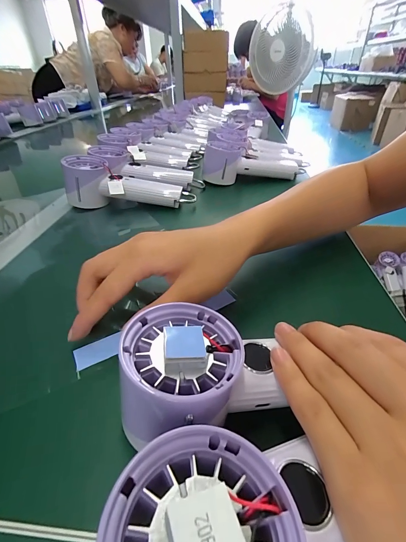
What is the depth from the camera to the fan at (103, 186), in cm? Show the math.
Opposite edges: (66, 195), (195, 195)
Physical span across the view ≈ 19.8 cm
Span in the image = 195 − 66 = 129 px
Focal length ≈ 270 px
Distance = focal length × physical span / span in the image = 270 × 19.8 / 129 = 41.4 cm
